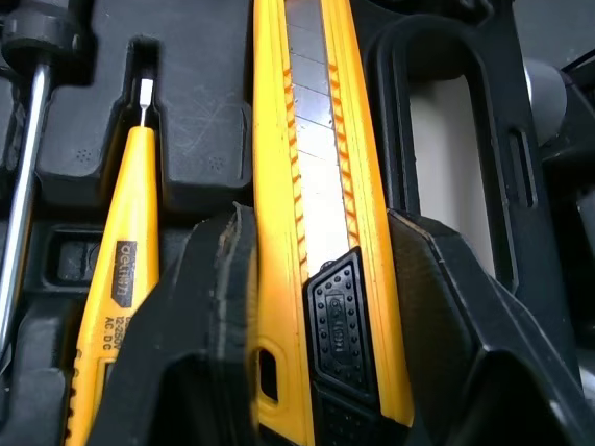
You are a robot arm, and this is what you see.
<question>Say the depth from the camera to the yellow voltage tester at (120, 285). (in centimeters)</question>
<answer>About 9.0 centimeters from the camera.</answer>
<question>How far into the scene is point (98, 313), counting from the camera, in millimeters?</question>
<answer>Maybe 87 millimeters.</answer>
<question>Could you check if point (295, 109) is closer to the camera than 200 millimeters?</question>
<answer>yes</answer>
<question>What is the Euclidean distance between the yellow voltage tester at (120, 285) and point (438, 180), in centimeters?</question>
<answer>About 9.3 centimeters apart.</answer>
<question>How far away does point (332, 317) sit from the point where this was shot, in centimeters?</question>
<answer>Looks like 7.9 centimeters.</answer>
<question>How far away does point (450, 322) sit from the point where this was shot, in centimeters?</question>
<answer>I'd estimate 6.2 centimeters.</answer>
